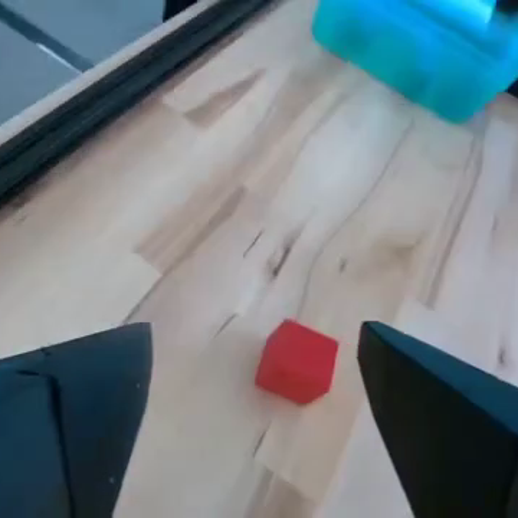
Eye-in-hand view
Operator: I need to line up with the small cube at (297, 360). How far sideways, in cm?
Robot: I'd say 3.1 centimeters right.
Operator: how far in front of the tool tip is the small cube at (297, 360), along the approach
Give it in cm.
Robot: 10.6 centimeters ahead.
